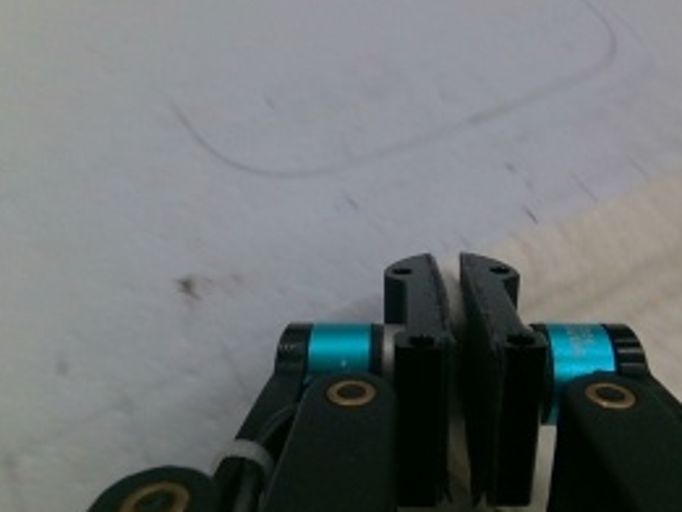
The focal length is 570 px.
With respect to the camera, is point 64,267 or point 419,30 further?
point 419,30

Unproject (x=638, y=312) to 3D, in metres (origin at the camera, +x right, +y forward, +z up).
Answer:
(0.069, 0.125, -0.013)

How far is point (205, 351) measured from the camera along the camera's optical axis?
11.4 centimetres

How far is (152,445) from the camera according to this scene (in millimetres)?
103

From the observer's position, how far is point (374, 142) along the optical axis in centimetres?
15.0

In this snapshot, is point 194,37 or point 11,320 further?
point 194,37

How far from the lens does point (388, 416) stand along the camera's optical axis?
0.212ft

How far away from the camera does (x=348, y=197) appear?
5.47 inches

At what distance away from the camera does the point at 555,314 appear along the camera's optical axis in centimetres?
11.9

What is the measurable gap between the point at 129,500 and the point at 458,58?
155mm

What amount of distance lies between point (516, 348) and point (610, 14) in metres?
0.171

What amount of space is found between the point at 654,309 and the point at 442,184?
5.9 centimetres

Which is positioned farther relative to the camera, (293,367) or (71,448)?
(71,448)

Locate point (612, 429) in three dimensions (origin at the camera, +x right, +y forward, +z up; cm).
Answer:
(3.1, 6.1, -2.0)

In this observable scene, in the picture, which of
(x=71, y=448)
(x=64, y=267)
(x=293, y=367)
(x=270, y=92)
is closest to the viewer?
(x=293, y=367)

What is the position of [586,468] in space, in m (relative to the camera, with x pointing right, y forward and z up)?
(0.028, 0.061, -0.024)

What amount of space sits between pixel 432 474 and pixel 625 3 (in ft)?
0.639

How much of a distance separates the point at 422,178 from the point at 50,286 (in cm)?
8.7

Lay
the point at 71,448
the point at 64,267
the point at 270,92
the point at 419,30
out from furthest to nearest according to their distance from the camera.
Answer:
the point at 419,30 → the point at 270,92 → the point at 64,267 → the point at 71,448

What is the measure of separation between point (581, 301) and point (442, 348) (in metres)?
0.065

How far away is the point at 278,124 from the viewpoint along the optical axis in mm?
151

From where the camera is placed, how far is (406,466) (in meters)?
0.077

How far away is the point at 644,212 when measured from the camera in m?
0.142
